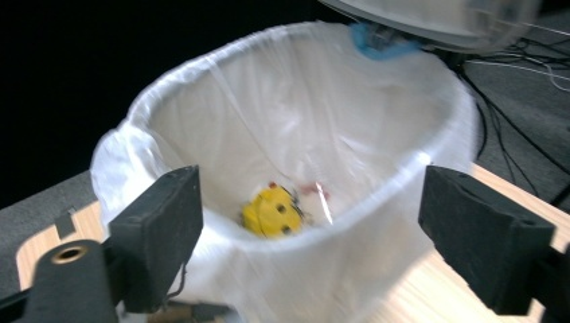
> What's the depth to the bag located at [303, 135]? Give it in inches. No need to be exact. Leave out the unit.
14
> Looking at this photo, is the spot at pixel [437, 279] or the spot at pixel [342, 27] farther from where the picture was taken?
spot at pixel [437, 279]
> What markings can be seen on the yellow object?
It has dark spots on its surface and a bit of red near the top.
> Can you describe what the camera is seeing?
The gripper's two dark jaws are on either side of an open bin with a white plastic liner, which stands on a light wooden surface. A yellow item and a smaller red and clear piece lie inside it, and a lid is raised at the top right. Dark cables run across the grey floor behind it.
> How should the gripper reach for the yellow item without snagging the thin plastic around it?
Come down through the middle of the opening with the jaws clear of the plastic sides, then close gently on the item.
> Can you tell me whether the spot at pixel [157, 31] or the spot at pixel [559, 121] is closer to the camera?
spot at pixel [157, 31]
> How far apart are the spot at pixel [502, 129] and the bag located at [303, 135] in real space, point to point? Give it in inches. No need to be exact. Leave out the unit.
56
